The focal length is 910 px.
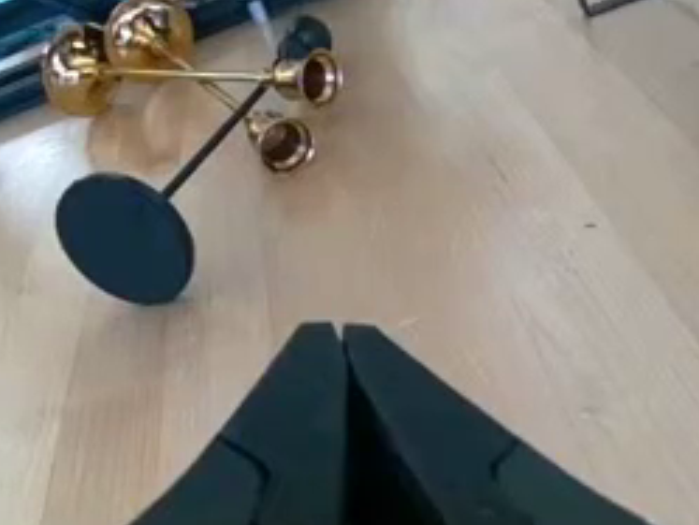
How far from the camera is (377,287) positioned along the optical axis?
37.6 centimetres

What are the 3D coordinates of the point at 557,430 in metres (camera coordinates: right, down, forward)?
(0.062, 0.051, 0.288)

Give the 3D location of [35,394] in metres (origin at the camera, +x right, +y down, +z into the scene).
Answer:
(-0.140, 0.058, 0.396)

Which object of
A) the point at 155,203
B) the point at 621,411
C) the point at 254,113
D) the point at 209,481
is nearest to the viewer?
the point at 209,481

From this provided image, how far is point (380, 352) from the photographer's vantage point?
97mm

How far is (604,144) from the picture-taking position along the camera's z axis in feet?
1.32

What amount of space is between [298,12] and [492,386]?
44.1cm

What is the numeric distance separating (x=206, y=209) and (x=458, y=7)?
0.22m

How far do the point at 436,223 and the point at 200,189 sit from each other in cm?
15.9

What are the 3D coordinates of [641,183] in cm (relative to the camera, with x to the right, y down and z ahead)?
(11.4, -3.2, 37.2)

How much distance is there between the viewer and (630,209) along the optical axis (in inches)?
14.20

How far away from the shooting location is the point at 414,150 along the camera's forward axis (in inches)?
17.84

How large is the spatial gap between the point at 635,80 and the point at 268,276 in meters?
0.20

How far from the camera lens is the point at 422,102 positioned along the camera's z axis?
0.49 meters

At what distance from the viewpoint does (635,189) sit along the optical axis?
0.37m

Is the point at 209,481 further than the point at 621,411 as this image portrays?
No

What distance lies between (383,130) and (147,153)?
0.17 m

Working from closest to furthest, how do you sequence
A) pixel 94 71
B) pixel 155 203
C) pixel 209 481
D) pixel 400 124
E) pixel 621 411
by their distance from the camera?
pixel 209 481 < pixel 621 411 < pixel 155 203 < pixel 400 124 < pixel 94 71

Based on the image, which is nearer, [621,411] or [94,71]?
[621,411]

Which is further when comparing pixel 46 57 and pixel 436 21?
pixel 46 57

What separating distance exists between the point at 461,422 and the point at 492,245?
0.970ft

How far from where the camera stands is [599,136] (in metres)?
0.41

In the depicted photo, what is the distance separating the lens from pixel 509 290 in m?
0.35
